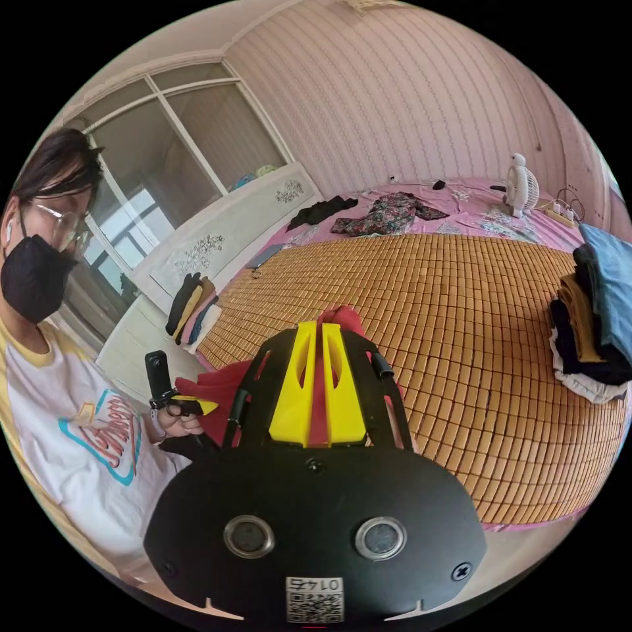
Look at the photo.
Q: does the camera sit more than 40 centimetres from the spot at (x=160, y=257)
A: yes
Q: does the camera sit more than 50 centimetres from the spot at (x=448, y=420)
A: no
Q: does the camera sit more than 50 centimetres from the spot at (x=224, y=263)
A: yes
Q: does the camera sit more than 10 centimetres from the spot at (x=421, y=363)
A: yes
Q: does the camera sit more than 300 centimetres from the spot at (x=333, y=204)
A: no
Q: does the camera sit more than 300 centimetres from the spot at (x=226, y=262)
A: no
